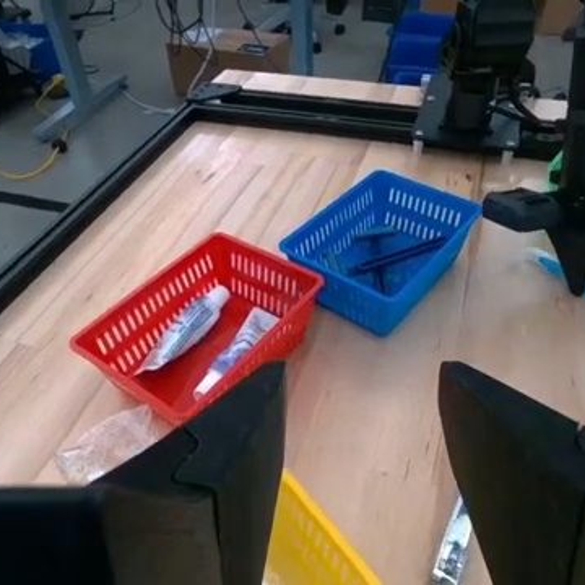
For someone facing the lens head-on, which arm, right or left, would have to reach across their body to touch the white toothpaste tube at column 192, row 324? Left
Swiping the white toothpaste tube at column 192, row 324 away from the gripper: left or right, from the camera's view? Left
